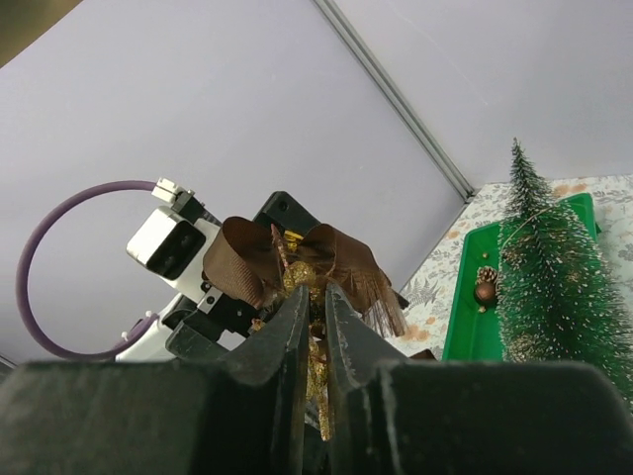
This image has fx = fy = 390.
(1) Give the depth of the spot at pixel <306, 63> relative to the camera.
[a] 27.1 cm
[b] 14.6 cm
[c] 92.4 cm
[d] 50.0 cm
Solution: [c]
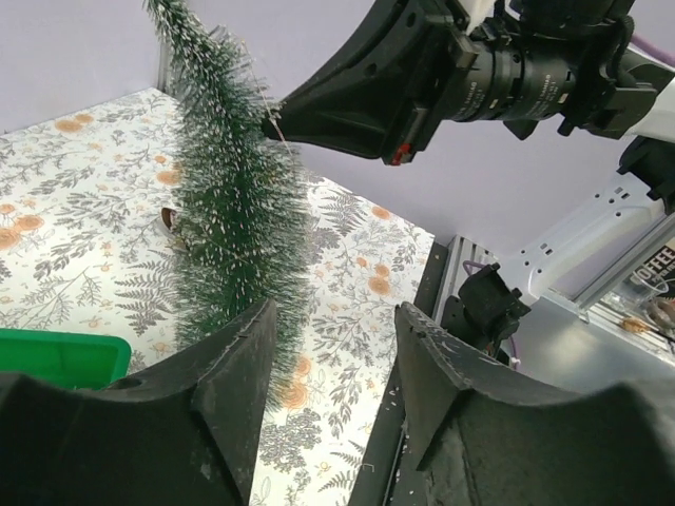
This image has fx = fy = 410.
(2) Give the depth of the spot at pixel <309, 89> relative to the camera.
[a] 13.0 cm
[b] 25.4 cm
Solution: [b]
